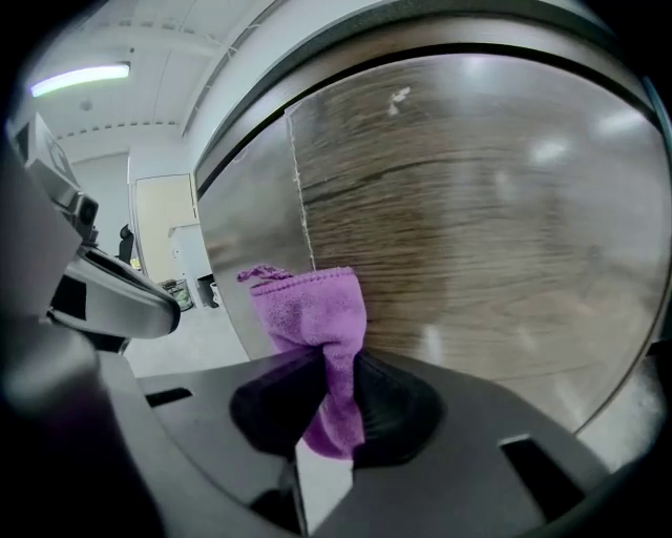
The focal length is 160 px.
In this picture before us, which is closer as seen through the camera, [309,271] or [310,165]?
[310,165]

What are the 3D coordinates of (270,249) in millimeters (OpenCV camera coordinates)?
(-89, -24, 199)

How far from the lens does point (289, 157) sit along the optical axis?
144 mm

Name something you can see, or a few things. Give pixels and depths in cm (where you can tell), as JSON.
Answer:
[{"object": "purple cloth", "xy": [316, 316], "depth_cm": 9.5}, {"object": "sink cabinet", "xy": [473, 222]}]

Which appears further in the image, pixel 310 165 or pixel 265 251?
pixel 265 251

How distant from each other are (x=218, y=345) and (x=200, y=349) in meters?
0.146

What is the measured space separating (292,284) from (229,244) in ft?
0.806

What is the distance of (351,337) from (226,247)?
0.999 feet

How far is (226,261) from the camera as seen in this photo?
0.958 feet

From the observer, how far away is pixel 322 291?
95 millimetres

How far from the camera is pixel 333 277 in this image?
0.307 feet

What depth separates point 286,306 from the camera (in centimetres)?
9.8

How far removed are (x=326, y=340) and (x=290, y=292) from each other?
38mm

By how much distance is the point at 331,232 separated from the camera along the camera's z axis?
5.40 inches

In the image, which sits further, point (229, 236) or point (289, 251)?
point (229, 236)

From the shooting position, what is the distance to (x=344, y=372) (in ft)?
0.297

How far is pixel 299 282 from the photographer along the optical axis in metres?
0.097

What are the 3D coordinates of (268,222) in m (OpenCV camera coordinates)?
(-0.088, -0.058, 0.186)
